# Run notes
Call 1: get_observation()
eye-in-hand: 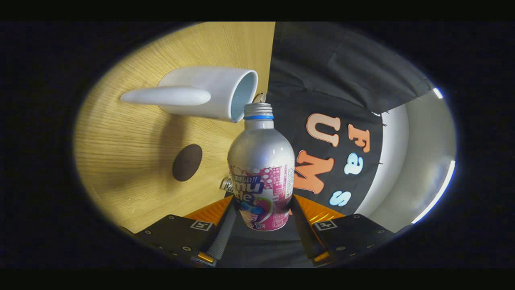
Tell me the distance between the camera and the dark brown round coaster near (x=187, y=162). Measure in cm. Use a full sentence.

The camera is 27.2 centimeters from the dark brown round coaster near (x=187, y=162).

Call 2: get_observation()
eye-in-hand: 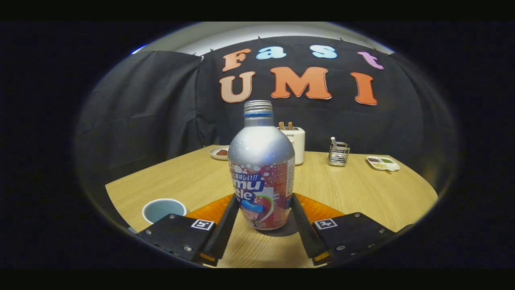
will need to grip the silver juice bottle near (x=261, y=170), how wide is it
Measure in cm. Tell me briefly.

My estimate is 5.8 centimeters.

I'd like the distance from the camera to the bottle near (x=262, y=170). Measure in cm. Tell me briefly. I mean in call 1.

Depth: 10.4 centimeters.

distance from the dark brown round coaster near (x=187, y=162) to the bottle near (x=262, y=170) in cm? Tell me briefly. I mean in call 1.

My estimate is 24.0 centimeters.

